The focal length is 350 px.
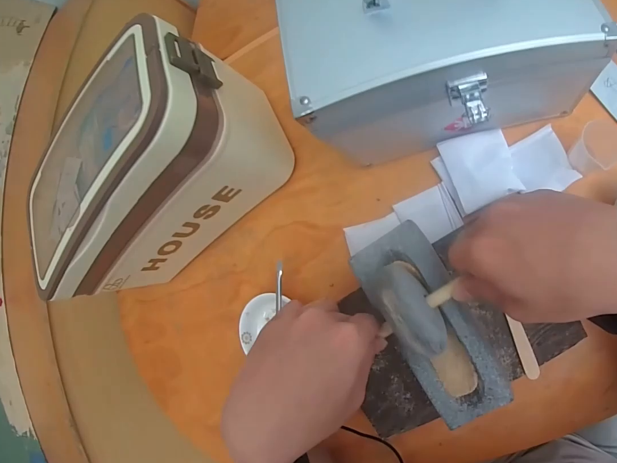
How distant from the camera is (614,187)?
0.785 feet

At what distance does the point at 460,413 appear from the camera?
0.227 metres

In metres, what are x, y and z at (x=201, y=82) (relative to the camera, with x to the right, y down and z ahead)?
(-0.094, -0.121, 0.260)

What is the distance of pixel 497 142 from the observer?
0.295 m

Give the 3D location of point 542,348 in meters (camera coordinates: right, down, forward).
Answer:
(0.201, 0.101, 0.242)

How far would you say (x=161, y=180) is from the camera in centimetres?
26.7

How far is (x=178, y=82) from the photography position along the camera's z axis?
23.5 centimetres

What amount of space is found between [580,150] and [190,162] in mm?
357

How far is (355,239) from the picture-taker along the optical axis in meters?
0.357

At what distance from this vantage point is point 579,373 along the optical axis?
25.1 centimetres

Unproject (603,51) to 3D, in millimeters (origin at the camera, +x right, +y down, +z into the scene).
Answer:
(185, -137, 152)

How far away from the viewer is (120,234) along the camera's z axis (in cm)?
29.6

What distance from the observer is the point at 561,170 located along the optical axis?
10.48 inches

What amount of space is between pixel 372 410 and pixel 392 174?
0.243m
